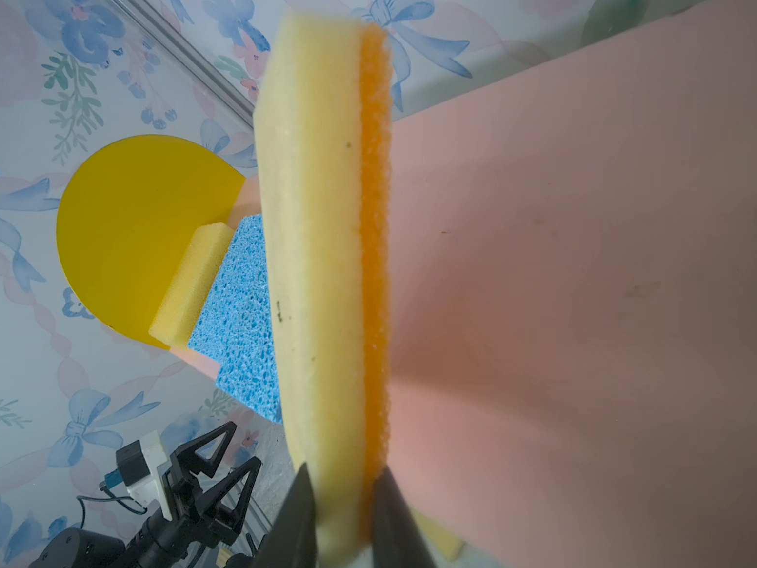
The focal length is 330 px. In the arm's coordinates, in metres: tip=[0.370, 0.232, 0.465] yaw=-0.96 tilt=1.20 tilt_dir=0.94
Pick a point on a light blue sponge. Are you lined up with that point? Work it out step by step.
Light blue sponge: pixel (230, 336)
Where the gripper would land if lowered straight down: (417, 493)
Offset right in the picture: about -0.126 m
Offset up in the picture: about 0.098 m
Picture right, in the arm's axes = (cos(yaw), sin(yaw)) = (cos(-0.96), sin(-0.96)) = (0.574, -0.819)
Picture up, in the arm's axes = (-sin(yaw), cos(yaw)) = (0.819, 0.574)
Move = offset right * picture right + offset up * picture up = -0.126 * (0.574, -0.819) + 0.098 * (0.819, 0.574) = (0.008, 0.159) m
Goal = tip + move = (0.370, 0.232) + (0.008, 0.159) = (0.378, 0.391) m
Length of the move = sqrt(0.008^2 + 0.159^2) = 0.159 m
Lined up (within 0.02 m)? 0.159 >= 0.02, so no
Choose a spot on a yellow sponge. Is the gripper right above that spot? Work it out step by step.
Yellow sponge: pixel (185, 297)
Where the gripper would land if lowered straight down: (417, 493)
Offset right in the picture: about -0.193 m
Offset up in the picture: about 0.152 m
Picture right, in the arm's axes = (cos(yaw), sin(yaw)) = (cos(-0.96), sin(-0.96)) = (0.574, -0.819)
Picture up, in the arm's axes = (-sin(yaw), cos(yaw)) = (0.819, 0.574)
Move = offset right * picture right + offset up * picture up = -0.193 * (0.574, -0.819) + 0.152 * (0.819, 0.574) = (0.014, 0.245) m
Goal = tip + move = (0.370, 0.232) + (0.014, 0.245) = (0.384, 0.477) m
Length of the move = sqrt(0.014^2 + 0.245^2) = 0.245 m
Lined up (within 0.02 m)? 0.245 >= 0.02, so no
